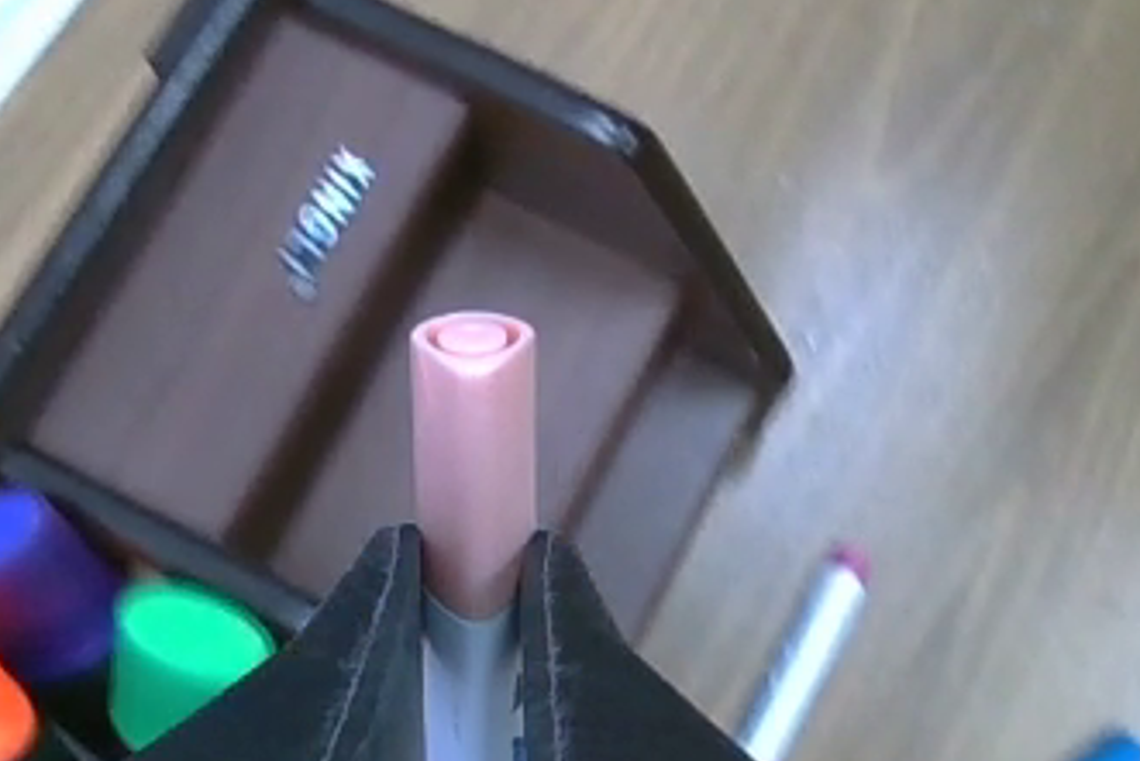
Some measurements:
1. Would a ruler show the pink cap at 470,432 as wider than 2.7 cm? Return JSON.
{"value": false}
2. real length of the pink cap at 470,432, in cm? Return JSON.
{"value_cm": 3}
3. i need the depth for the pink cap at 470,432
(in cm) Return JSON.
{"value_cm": 14}
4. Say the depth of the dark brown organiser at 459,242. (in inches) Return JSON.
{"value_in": 11}
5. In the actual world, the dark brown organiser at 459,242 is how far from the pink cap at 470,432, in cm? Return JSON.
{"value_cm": 15}
